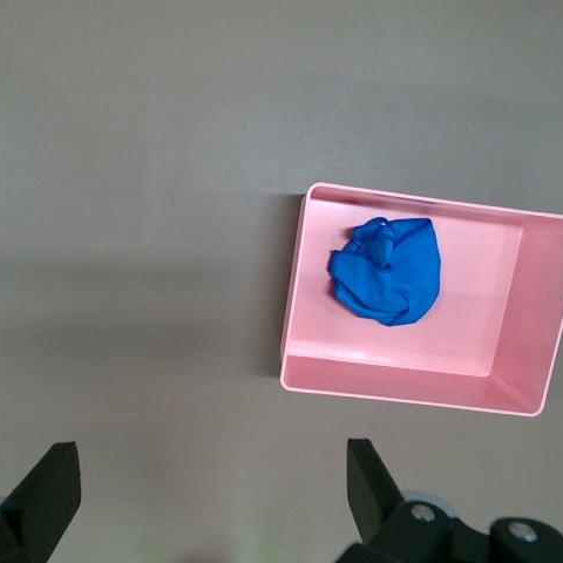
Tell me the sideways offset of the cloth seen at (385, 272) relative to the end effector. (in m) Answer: 0.187 m right
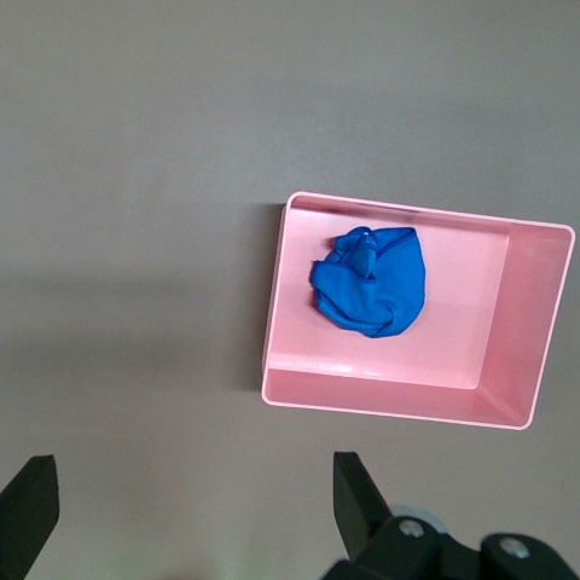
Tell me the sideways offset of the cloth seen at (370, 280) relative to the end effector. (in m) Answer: 0.187 m right
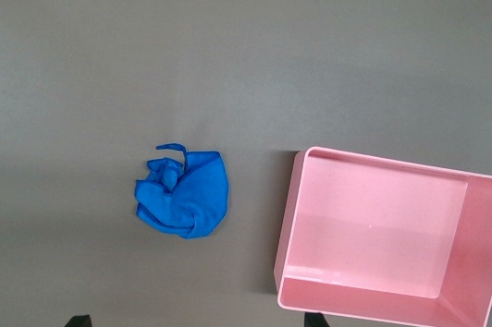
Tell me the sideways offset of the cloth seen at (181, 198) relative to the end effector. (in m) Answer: 0.050 m left
